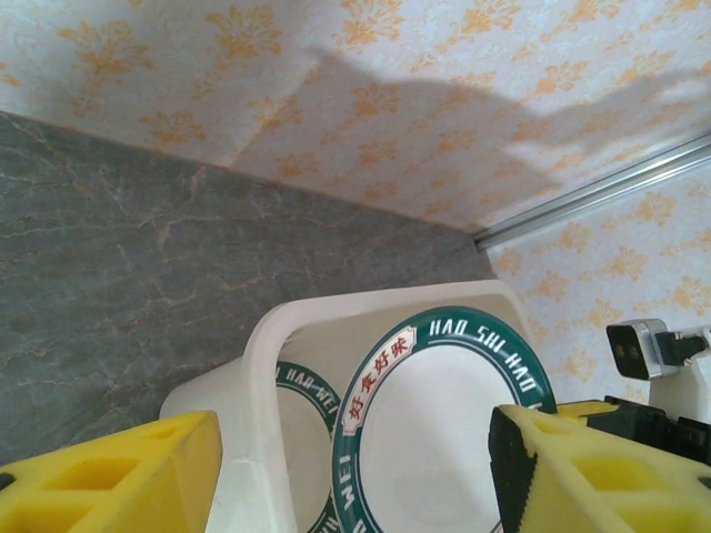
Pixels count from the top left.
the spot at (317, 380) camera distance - 0.43 meters
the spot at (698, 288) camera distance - 0.64 meters
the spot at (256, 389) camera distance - 0.20 meters
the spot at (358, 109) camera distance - 0.42 meters
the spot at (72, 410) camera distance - 0.30 meters
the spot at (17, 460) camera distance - 0.27 meters
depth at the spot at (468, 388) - 0.30 meters
